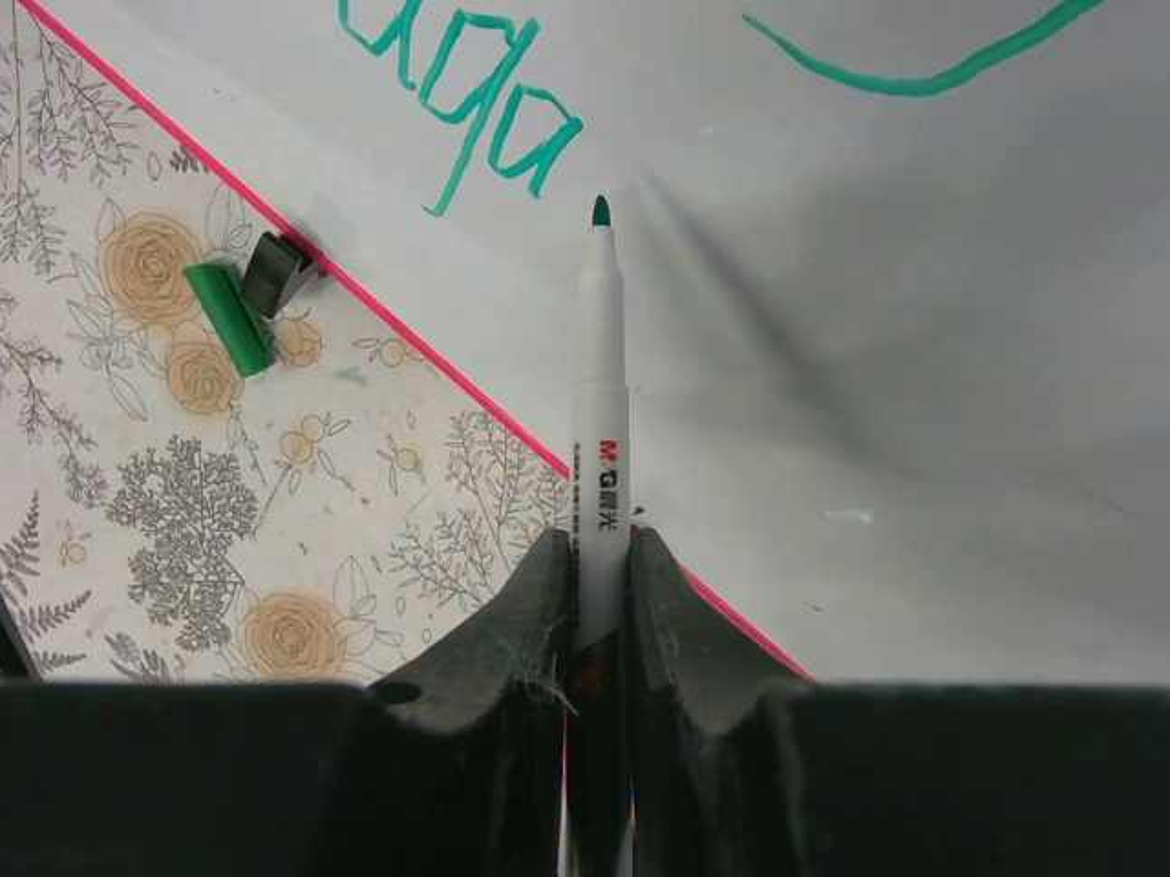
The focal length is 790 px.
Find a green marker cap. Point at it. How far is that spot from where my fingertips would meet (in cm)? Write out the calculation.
Where the fingertips would meet: at (599, 545), depth: about 14.9 cm
Green marker cap: at (211, 278), depth: about 27.2 cm
Ahead = object depth - fingertip depth = 27.2 - 14.9 = 12.3 cm
Right of the fingertips: about -13.5 cm
Down from the fingertips: about -7.7 cm
Straight-line distance = sqrt(ahead^2 + right^2 + down^2) = sqrt(12.3^2 + (-13.5)^2 + (-7.7)^2) = 19.8 cm
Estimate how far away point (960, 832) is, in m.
0.030
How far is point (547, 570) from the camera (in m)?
0.117
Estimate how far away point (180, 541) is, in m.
0.304
